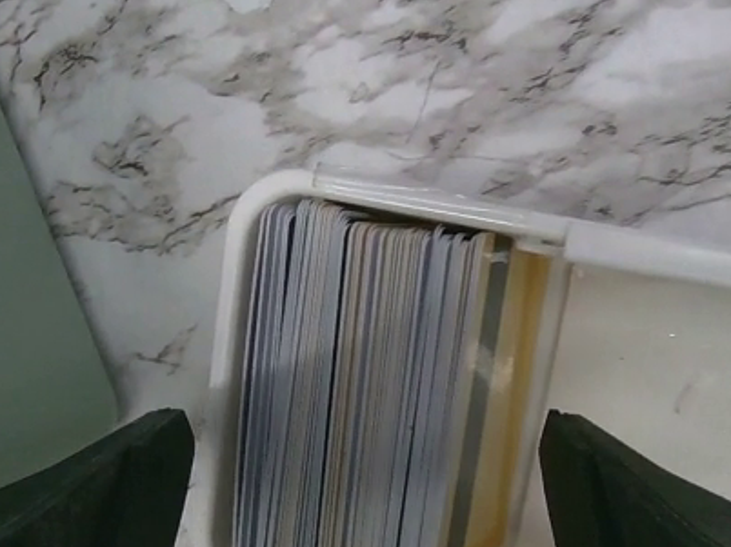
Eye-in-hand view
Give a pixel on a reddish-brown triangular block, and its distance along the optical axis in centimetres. I can't see the reddish-brown triangular block here.
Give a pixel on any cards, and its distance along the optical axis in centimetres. (355, 413), 14.8 centimetres
